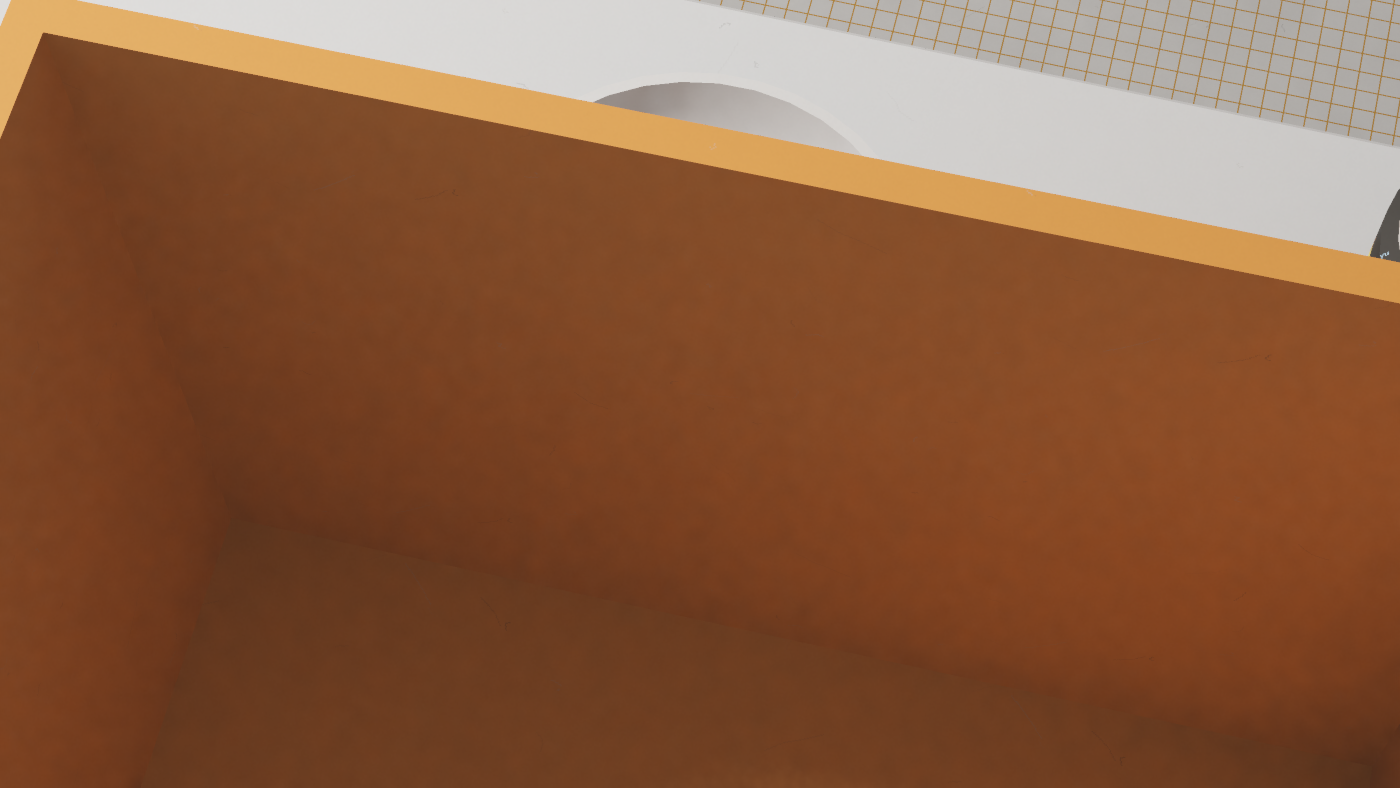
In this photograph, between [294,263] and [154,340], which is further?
[154,340]

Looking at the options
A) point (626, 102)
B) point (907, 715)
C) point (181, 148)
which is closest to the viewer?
point (181, 148)

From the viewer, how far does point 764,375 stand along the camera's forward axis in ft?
1.833

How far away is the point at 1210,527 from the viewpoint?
1.879ft

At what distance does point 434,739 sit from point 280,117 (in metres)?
0.210

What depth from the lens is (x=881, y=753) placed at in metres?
0.670

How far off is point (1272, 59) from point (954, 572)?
3.663 ft

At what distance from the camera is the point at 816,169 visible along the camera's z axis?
490 millimetres

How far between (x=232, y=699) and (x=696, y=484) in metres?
0.140

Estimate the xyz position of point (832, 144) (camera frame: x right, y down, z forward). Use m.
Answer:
(0.034, -0.063, 0.714)

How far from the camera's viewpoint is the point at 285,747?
672 mm

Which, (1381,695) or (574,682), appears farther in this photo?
(574,682)

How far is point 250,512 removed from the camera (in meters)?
0.692

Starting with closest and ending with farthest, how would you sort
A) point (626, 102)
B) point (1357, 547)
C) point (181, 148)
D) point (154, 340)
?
1. point (181, 148)
2. point (1357, 547)
3. point (154, 340)
4. point (626, 102)

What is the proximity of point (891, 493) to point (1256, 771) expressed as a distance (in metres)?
0.136

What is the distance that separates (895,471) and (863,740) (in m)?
0.110

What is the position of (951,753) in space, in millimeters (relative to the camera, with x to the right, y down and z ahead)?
(60, 86, 670)

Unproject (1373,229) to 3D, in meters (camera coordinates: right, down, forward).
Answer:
(0.177, -0.043, 0.737)

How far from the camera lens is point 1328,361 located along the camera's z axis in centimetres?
50.1

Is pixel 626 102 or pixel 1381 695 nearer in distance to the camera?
pixel 1381 695

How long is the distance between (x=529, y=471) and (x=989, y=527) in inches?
4.14

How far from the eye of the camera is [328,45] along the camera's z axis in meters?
0.764

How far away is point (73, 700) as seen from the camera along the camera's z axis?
1.976 ft
